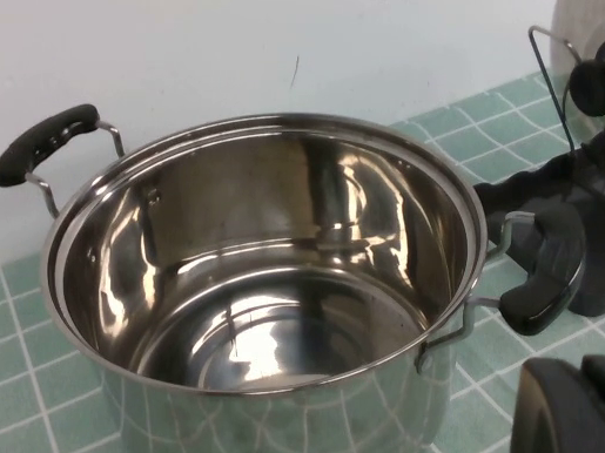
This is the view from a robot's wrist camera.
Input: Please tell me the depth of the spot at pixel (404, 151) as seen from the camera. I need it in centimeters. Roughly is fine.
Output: 44 cm
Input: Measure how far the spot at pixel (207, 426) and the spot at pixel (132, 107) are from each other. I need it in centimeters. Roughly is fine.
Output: 31 cm
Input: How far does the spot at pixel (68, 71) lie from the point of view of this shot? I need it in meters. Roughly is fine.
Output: 0.52 m
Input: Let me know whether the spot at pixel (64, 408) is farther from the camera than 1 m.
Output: No
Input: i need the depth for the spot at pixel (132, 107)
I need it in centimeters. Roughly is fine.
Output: 55 cm
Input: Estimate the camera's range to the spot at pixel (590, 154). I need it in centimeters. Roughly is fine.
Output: 60 cm
